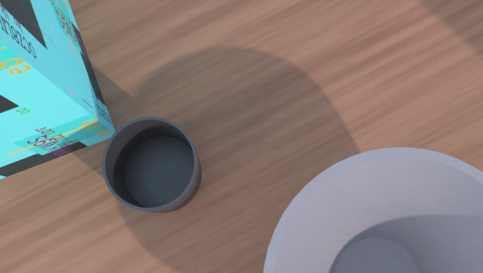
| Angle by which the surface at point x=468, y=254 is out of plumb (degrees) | 32 |
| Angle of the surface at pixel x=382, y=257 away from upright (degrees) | 90 |
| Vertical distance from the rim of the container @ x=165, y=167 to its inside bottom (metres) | 0.041 |
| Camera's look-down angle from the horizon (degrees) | 80 |
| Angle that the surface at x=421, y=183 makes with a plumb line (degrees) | 31 |
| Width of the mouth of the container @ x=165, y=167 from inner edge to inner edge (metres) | 0.039 |
